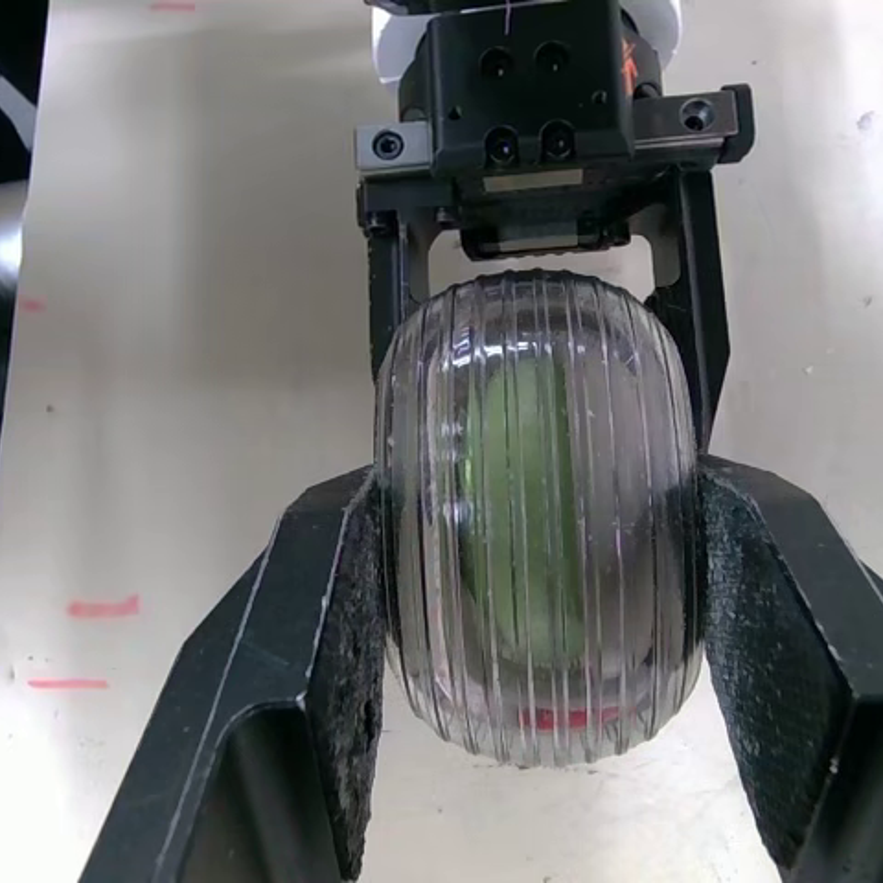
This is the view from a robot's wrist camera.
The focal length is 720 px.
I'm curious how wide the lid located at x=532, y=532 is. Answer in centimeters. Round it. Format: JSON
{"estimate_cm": 4}
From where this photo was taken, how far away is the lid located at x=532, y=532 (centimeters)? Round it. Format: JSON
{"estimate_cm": 8}
